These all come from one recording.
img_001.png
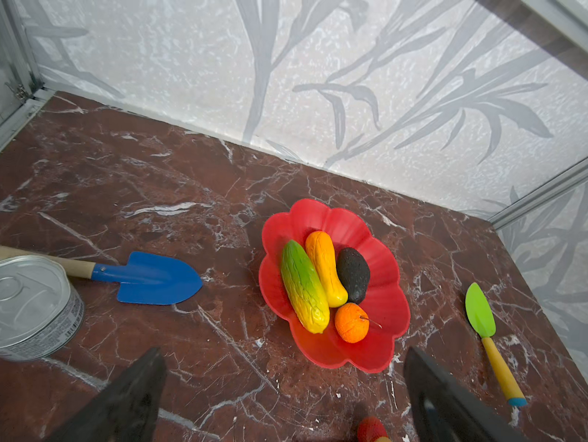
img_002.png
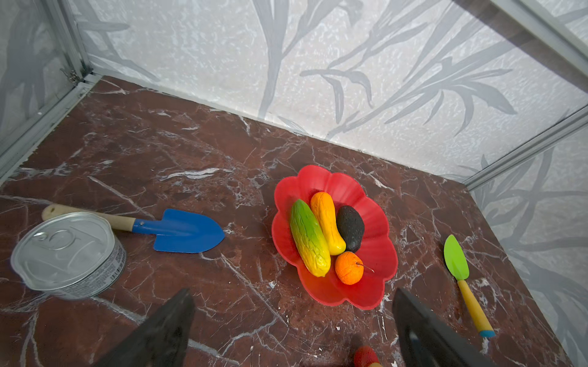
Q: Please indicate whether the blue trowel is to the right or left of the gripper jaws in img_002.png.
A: Left.
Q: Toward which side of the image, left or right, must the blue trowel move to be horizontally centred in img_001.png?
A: Right.
